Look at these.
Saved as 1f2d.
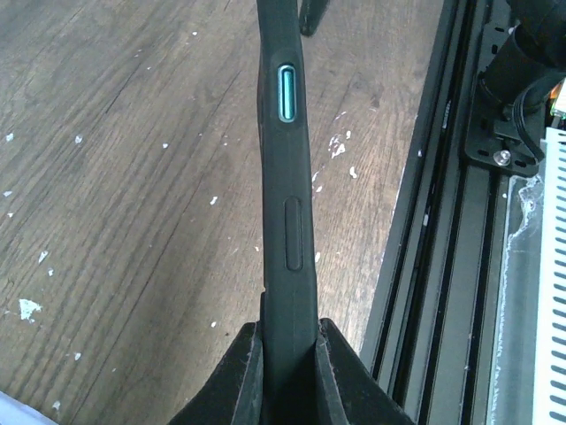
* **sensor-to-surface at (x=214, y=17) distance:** 40.9 cm.
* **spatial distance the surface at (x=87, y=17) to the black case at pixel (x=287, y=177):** 45.4 cm.
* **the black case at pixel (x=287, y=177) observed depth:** 8.7 cm.
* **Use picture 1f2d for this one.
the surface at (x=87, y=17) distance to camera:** 40.3 cm.
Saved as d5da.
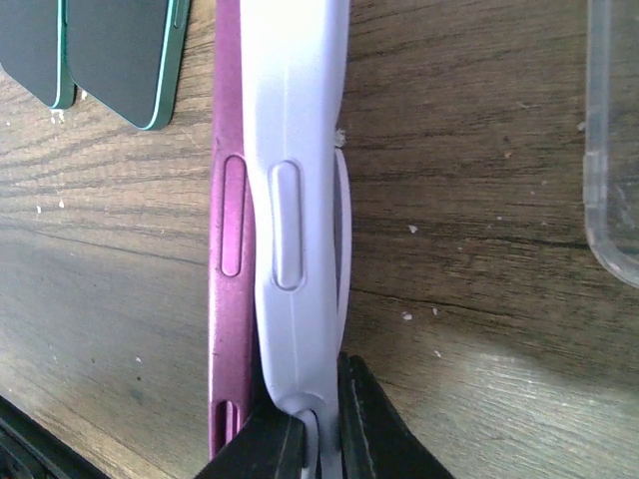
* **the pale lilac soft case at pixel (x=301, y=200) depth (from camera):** 5.1 cm.
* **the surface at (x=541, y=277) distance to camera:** 9.5 cm.
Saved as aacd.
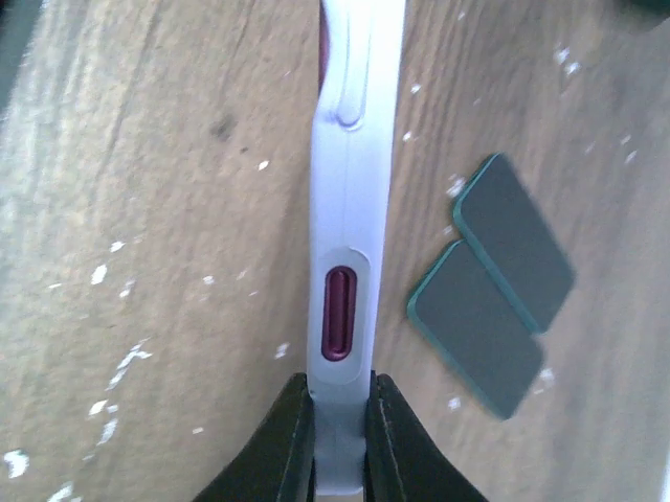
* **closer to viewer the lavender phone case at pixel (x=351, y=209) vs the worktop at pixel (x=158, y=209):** The lavender phone case.
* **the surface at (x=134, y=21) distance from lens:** 19.2 cm.
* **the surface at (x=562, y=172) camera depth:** 35.3 cm.
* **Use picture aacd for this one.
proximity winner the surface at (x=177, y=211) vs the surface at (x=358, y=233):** The surface at (x=358, y=233).
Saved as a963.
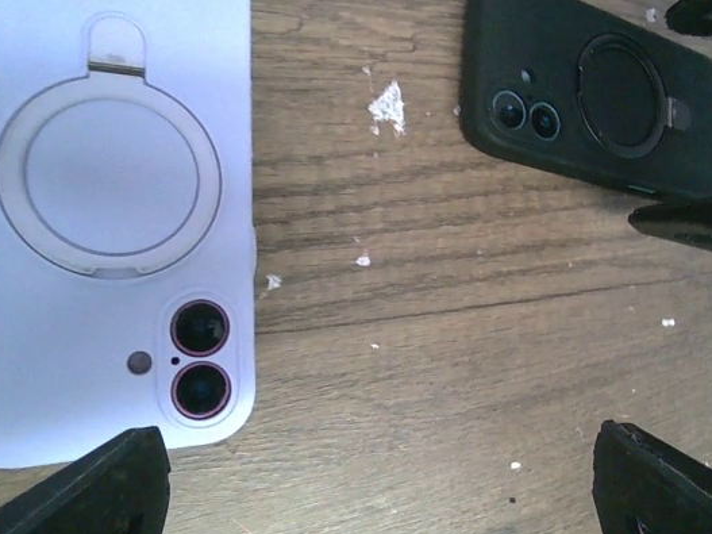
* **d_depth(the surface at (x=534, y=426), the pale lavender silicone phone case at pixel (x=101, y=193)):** 6.4 cm.
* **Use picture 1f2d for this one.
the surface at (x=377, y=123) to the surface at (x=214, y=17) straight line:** 23.5 cm.
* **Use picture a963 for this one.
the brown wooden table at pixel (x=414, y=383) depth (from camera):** 19.2 cm.
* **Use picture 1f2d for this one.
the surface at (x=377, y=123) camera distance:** 35.2 cm.
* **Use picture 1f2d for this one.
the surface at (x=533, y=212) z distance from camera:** 31.2 cm.
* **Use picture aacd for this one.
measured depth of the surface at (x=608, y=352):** 40.9 cm.
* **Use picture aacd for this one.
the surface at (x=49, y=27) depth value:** 17.7 cm.
